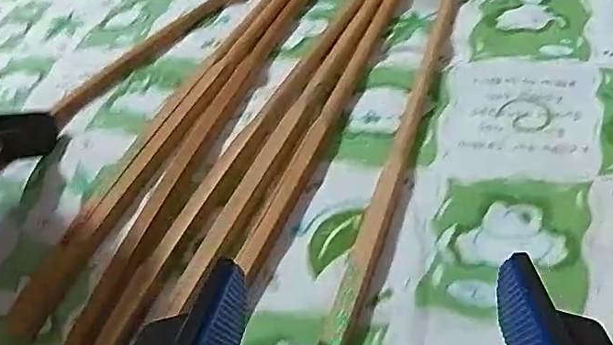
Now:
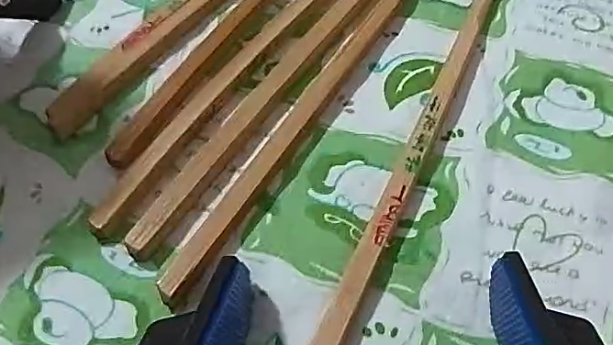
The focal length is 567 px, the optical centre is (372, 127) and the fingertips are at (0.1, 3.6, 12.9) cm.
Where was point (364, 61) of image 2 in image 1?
[288, 224]
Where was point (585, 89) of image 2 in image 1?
[530, 208]
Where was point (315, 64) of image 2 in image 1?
[238, 236]
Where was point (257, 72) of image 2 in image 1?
[185, 253]
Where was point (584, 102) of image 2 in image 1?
[528, 225]
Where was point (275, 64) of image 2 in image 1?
[201, 241]
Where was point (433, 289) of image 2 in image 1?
out of view
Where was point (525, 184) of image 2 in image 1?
[459, 344]
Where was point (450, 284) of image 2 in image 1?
out of view
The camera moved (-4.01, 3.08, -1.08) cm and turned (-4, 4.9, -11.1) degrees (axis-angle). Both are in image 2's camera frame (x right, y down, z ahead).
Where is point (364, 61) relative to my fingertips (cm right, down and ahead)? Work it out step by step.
Same point in image 1: (288, 224)
Lens distortion: small
With the camera's turn undone = (288, 224) rotated by (4, -4.9, 11.1) degrees = (225, 162)
Shift in x = 225 − 364 = -139 px
Pixels from centre = 225 − 372 = -147 px
Depth = (focal length × move right − pixels from centre × move ahead) ÷ shift = (567 × (-4.01) − (-147) × (-1.08)) ÷ (-139) = (-2273.67 − 158.76) ÷ (-139) = -2432.43 ÷ (-139) = 17.5 cm
Right of the camera = (x − centre x) × depth ÷ focal length = (364 − 372) × 17.5 ÷ 567 = -0.2 cm
Down from the camera = (y − centre y) × depth ÷ focal length = (61 − 127) × 17.5 ÷ 567 = -2.0 cm
From the fingertips = (right, down, depth) − fingertips = (-0.2, -2.0, 17.5) − (0.1, 3.6, 12.9) = (-0.3, -5.6, 4.6) cm
Between the fingers? no
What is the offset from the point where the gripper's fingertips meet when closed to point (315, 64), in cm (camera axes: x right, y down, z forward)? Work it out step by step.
Same point in image 1: (238, 236)
Lens distortion: small
With the camera's turn undone = (238, 236) rotated by (4, -4.9, 11.1) degrees = (172, 165)
Shift in x = 172 − 315 = -143 px
Pixels from centre = 172 − 372 = -200 px
Depth = (focal length × move right − pixels from centre × move ahead) ÷ shift = (567 × (-4.01) − (-200) × (-1.08)) ÷ (-143) = (-2273.67 − 216) ÷ (-143) = -2489.67 ÷ (-143) = 17.4 cm
Right of the camera = (x − centre x) × depth ÷ focal length = (315 − 372) × 17.4 ÷ 567 = -1.7 cm
Down from the camera = (y − centre y) × depth ÷ focal length = (64 − 127) × 17.4 ÷ 567 = -1.9 cm
From the fingertips = (right, down, depth) − fingertips = (-1.7, -1.9, 17.4) − (0.1, 3.6, 12.9) = (-1.8, -5.5, 4.5) cm
Between the fingers? no
